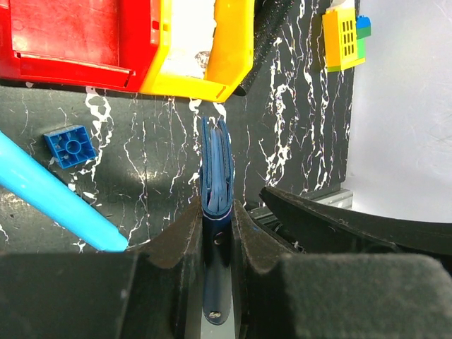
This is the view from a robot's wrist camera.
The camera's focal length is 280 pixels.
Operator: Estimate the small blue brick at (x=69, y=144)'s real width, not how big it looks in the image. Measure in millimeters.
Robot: 35 mm
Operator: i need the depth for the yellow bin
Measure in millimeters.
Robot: 342 mm
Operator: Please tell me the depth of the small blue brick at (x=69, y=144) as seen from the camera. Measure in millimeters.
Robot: 260 mm
